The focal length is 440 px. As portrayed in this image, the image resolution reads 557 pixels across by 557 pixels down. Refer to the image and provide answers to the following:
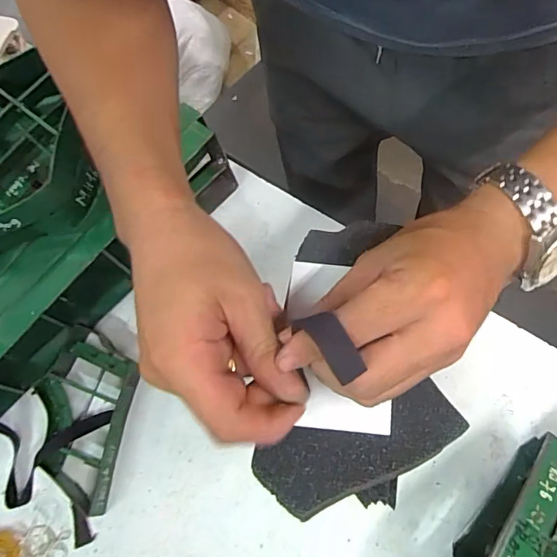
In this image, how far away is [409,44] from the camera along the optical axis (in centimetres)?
43.8

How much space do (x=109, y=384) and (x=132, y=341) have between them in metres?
0.054

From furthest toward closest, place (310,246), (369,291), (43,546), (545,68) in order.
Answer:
(43,546) → (545,68) → (310,246) → (369,291)

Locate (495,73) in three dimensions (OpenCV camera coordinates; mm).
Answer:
(232, -218, 448)

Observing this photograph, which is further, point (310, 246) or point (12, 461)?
point (12, 461)

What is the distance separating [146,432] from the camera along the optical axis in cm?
50.3

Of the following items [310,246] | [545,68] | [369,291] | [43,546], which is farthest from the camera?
[43,546]

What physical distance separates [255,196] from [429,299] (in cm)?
44.5

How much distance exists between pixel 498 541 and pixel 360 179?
543mm

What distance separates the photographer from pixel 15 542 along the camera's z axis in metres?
0.475

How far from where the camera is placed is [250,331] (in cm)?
23.7

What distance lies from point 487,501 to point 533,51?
45.5 cm

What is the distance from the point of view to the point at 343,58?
0.490 m

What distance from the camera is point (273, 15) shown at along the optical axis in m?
0.518

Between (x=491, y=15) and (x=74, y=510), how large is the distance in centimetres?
63.1

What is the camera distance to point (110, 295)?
624 millimetres

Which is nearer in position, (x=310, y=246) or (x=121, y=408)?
(x=310, y=246)

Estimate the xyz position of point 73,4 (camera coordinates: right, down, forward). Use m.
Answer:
(-0.129, -0.175, 0.301)

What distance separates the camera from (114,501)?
47.8cm

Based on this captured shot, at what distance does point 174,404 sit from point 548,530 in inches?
14.97

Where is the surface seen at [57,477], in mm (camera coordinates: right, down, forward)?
(-224, 204, 484)

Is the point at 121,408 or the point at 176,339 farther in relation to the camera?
the point at 121,408

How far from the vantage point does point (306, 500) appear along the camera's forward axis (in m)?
0.233
